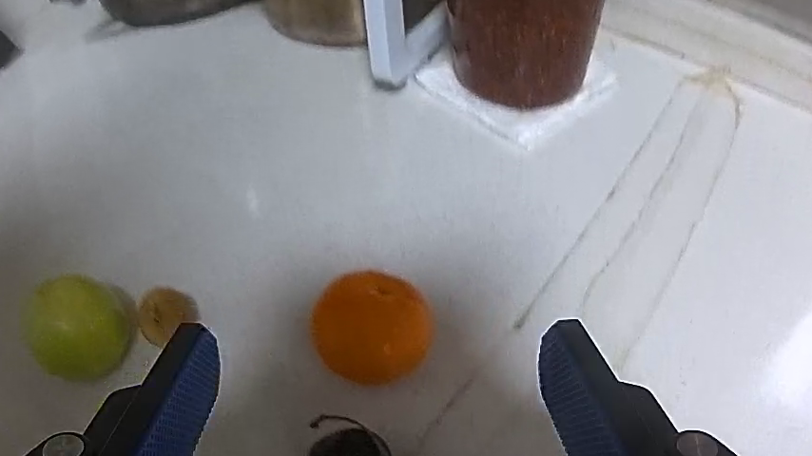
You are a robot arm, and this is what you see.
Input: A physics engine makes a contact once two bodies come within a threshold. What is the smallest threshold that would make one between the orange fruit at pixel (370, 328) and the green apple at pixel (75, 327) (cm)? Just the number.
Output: 8.5
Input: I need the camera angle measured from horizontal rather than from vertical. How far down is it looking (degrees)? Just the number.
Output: 49
